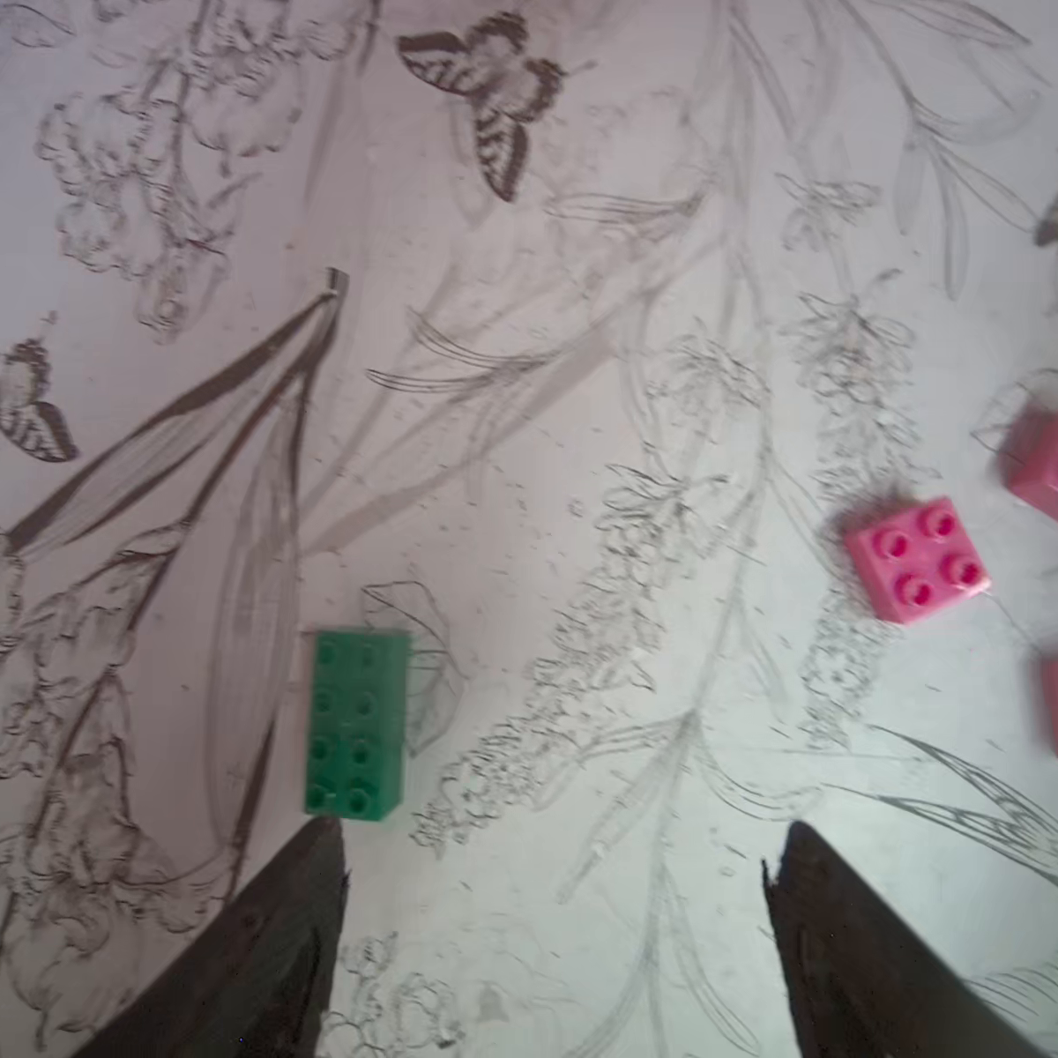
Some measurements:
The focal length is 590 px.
the green brick grip opening: 0.035 metres
